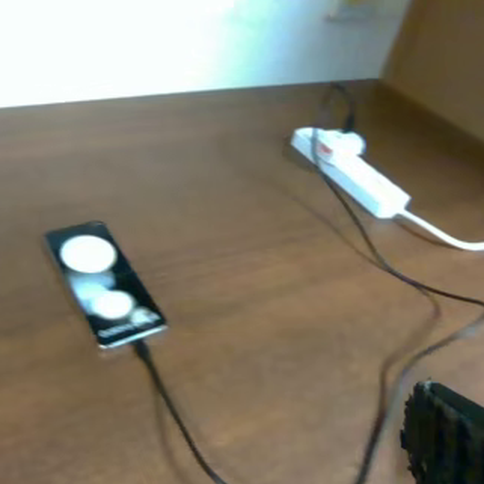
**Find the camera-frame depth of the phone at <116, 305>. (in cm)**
48cm

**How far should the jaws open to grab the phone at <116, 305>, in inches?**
3in

